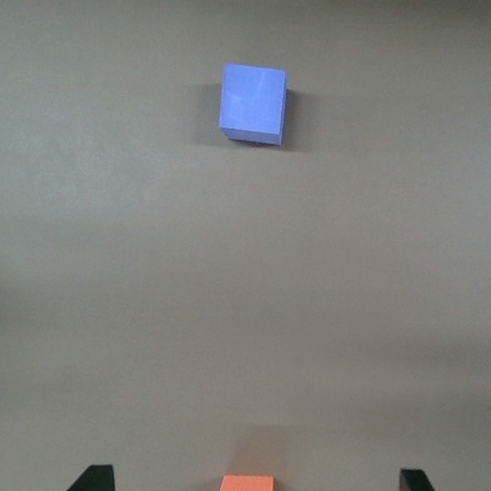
How far is the purple block from my fingertips? Give it in centimeters.
=> approximately 39.0 centimetres
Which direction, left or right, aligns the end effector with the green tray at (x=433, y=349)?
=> I don't see any green tray in this image.
